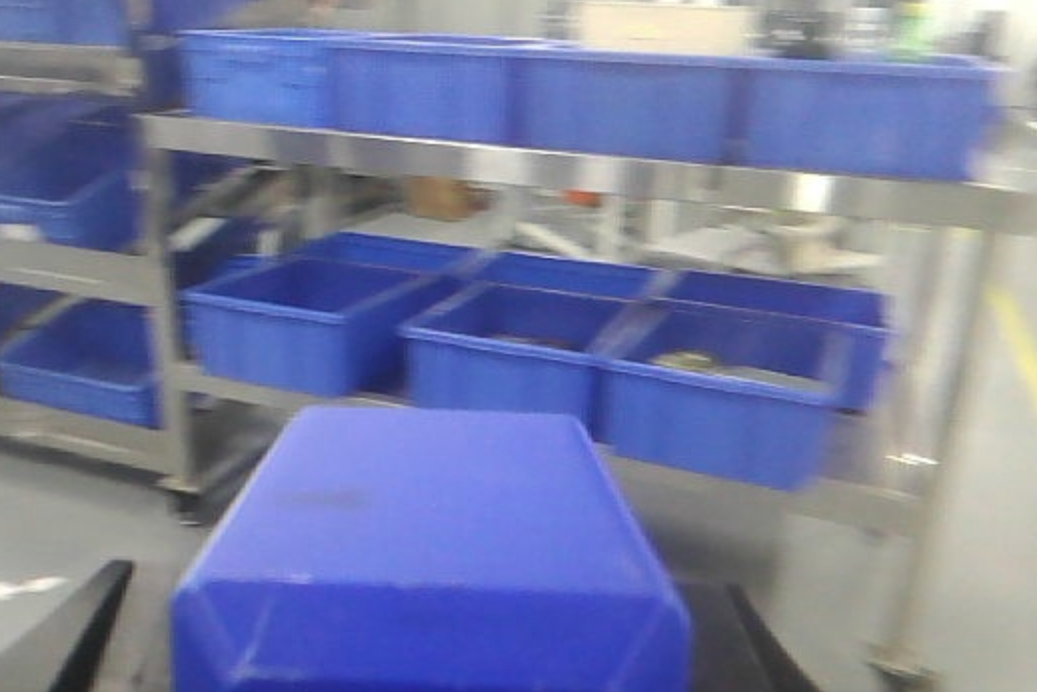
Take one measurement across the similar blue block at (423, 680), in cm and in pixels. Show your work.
Actual span ≈ 4.3 cm
Edge pixels: (174, 680), (686, 680)
Span in the image = 686 − 174 = 512 px
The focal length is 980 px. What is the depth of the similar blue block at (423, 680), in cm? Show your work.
Distance = focal length × actual span / span in the image = 980 × 4.3 / 512 = 8.2 cm
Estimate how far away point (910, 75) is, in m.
1.360
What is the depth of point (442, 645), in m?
0.079
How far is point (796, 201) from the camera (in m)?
1.462
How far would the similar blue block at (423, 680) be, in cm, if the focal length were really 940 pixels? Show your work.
Distance = focal length × actual span / span in the image = 940 × 4.3 / 512 = 7.9 cm
